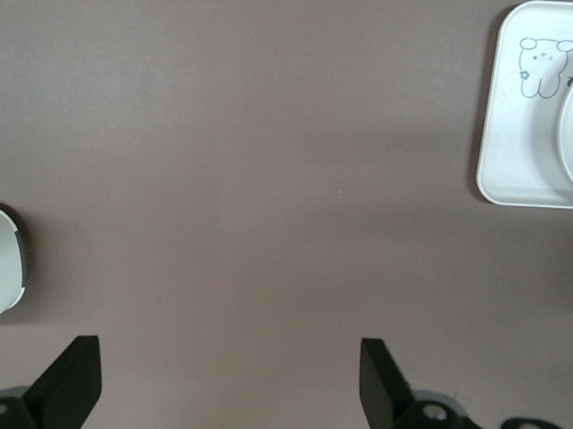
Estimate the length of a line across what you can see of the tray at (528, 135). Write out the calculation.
True size ≈ 22.5 cm
Edges: (539, 206), (556, 1)
Apparent size = sqrt((556 - 539)^2 + (206 - 1)^2) = 206 px
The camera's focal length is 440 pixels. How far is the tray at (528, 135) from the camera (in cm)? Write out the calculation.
Depth = focal length * true size / apparent size = 440 * 22.5 / 206 = 48.1 cm
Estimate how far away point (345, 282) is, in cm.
53.6
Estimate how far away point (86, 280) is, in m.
0.535
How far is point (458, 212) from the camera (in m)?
0.518
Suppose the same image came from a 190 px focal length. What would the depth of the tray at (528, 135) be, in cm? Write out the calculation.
Depth = focal length * true size / apparent size = 190 * 22.5 / 206 = 20.8 cm
